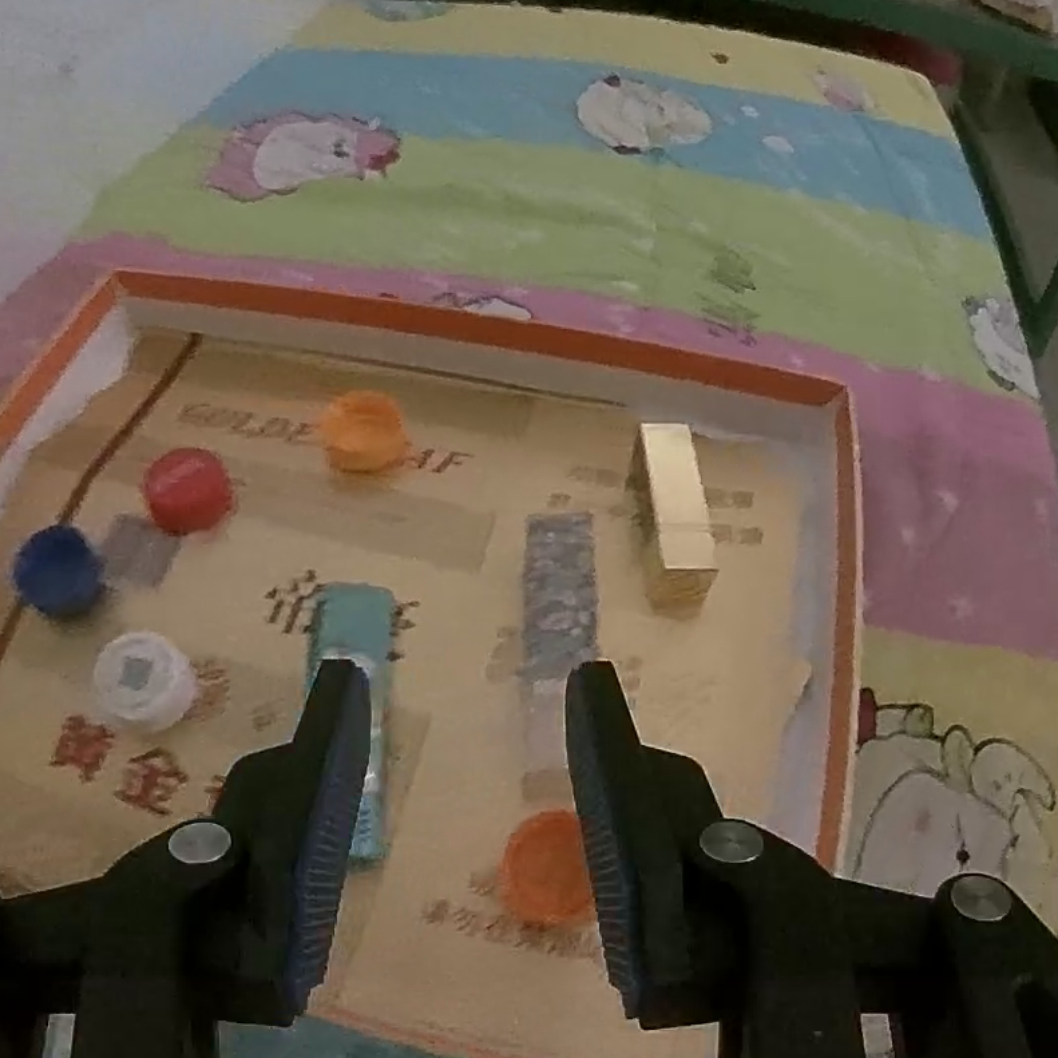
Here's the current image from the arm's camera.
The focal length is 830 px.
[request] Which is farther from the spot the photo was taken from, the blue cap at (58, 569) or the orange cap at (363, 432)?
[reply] The orange cap
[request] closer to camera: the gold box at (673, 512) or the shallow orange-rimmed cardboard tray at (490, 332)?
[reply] The gold box
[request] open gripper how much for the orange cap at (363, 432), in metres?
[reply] ~0.030 m
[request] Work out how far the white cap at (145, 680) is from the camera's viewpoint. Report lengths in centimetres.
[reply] ~22.5 cm
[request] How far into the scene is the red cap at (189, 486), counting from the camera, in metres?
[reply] ~0.265 m
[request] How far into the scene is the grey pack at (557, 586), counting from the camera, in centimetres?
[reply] ~23.2 cm
